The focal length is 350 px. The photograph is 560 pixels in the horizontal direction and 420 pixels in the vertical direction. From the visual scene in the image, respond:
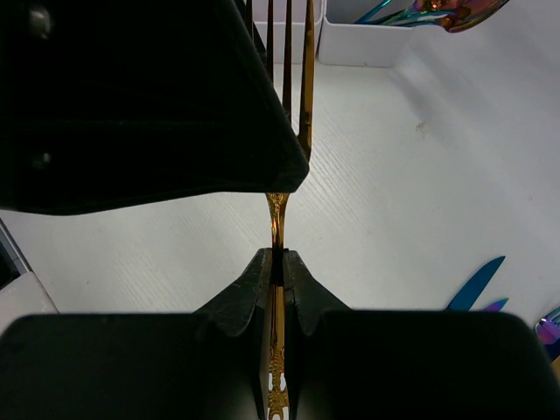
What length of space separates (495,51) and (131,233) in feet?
1.541

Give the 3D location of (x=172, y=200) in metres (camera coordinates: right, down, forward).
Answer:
(-0.114, -0.009, 0.378)

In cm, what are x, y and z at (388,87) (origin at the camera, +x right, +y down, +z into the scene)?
(13.0, -14.1, 39.9)

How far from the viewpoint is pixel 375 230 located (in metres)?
0.370

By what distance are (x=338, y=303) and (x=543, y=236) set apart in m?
0.390

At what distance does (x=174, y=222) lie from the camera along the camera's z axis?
37.4 centimetres

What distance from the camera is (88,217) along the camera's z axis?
37.6cm

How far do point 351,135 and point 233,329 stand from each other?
0.353 metres

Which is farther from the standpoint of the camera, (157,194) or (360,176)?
(360,176)

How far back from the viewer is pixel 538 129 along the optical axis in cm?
38.7

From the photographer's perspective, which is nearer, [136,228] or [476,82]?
[136,228]

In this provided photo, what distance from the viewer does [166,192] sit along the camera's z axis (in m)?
0.094

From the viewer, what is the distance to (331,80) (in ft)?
1.316

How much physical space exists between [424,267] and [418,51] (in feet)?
0.831

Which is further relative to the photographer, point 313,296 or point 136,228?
point 136,228

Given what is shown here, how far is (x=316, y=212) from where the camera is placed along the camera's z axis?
374mm

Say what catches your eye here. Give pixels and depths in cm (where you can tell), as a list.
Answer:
- white box [354, 48]: 37.0 cm
- gold fork [278, 220]

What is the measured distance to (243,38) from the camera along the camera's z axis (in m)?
0.071
